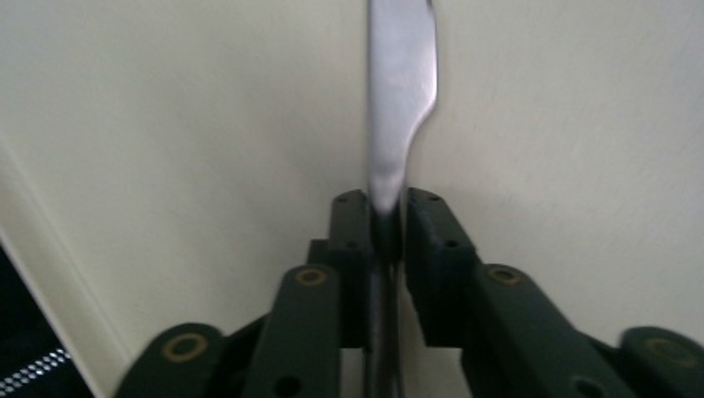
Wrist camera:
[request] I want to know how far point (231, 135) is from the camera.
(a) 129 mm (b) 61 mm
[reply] a
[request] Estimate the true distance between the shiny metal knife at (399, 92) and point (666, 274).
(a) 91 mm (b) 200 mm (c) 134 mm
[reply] a
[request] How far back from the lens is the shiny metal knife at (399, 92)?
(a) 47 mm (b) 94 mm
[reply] b
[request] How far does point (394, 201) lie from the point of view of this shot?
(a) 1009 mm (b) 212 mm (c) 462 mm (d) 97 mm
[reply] d
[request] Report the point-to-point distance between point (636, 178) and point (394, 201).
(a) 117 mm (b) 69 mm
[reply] b
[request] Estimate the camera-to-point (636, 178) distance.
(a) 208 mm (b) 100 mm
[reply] b
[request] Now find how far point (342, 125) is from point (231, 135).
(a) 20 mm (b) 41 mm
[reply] b
